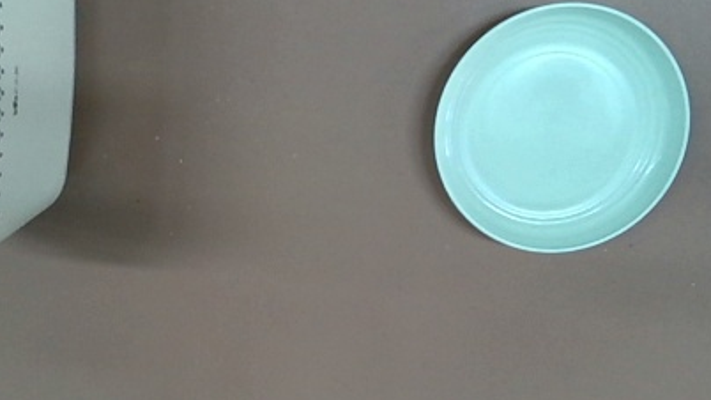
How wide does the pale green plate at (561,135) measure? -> About 20 centimetres.
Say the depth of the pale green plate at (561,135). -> Close to 55 centimetres.
